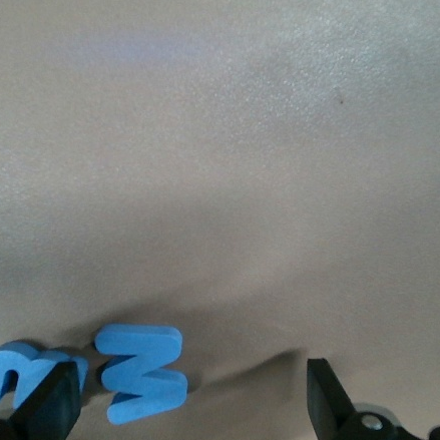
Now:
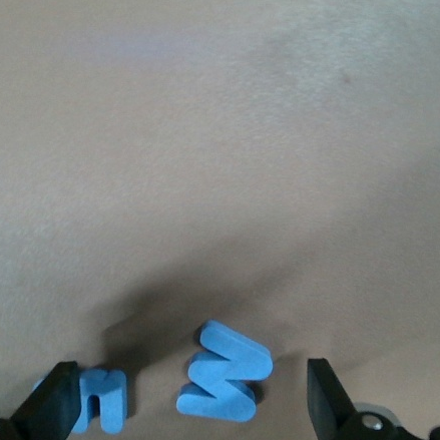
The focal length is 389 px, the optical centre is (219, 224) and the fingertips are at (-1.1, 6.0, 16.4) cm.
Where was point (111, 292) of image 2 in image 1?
[63, 276]
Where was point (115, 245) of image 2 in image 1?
[75, 228]
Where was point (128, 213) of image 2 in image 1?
[94, 198]
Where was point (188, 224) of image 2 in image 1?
[156, 219]
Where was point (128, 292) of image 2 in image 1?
[81, 279]
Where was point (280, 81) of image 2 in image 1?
[275, 89]
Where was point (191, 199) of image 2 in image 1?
[164, 194]
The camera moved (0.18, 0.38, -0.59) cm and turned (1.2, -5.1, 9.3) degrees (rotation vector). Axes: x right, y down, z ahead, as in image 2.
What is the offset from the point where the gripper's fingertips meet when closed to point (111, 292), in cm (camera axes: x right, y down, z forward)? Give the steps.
In image 1: (63, 276)
Lens distortion: small
With the camera's turn undone = (63, 276) rotated by (-1.2, 5.1, -9.3) degrees = (112, 304)
Shift in y = 304 − 292 = 12 px
Pixels from centre = 304 − 224 = 80 px
Depth = (focal length × move down − pixels from centre × move ahead) ÷ shift = (389 × 0.38 − 80 × (-0.59)) ÷ 12 = (147.82 − (-47.2)) ÷ 12 = 195.02 ÷ 12 = 16.3 cm
Right of the camera = (x − centre x) × depth ÷ focal length = (111 − 219) × 16.3 ÷ 389 = -4.5 cm
Down from the camera = (y − centre y) × depth ÷ focal length = (292 − 224) × 16.3 ÷ 389 = 2.8 cm
Offset = (right, down, depth) − fingertips = (-4.5, 2.8, 16.3) − (-1.1, 6.0, 16.4) = (-3.4, -3.2, -0.1) cm
Between the fingers? no
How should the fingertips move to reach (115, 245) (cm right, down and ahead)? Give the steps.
In image 1: (75, 228)
Lens distortion: small
With the camera's turn undone = (75, 228) rotated by (-1.2, 5.1, -9.3) degrees = (116, 256)
Shift in y = 256 − 245 = 11 px
Pixels from centre = 256 − 224 = 32 px
Depth = (focal length × move down − pixels from centre × move ahead) ÷ shift = (389 × 0.38 − 32 × (-0.59)) ÷ 11 = (147.82 − (-18.88)) ÷ 11 = 166.7 ÷ 11 = 15.2 cm
Right of the camera = (x − centre x) × depth ÷ focal length = (115 − 219) × 15.2 ÷ 389 = -4.1 cm
Down from the camera = (y − centre y) × depth ÷ focal length = (245 − 224) × 15.2 ÷ 389 = 0.8 cm
Offset = (right, down, depth) − fingertips = (-4.1, 0.8, 15.2) − (-1.1, 6.0, 16.4) = (-3.0, -5.2, -1.2) cm
Between the fingers? no
